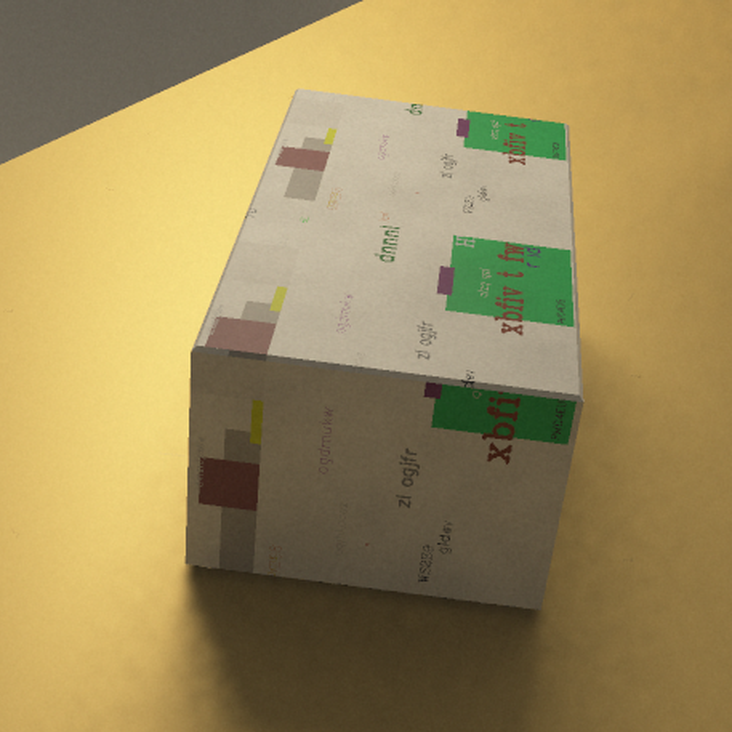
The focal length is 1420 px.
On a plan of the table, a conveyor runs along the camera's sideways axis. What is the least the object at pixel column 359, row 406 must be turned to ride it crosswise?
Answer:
3°.
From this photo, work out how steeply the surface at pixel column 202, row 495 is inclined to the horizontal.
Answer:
90°.
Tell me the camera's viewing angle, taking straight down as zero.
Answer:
58°.
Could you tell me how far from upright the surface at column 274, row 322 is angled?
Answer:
90°.
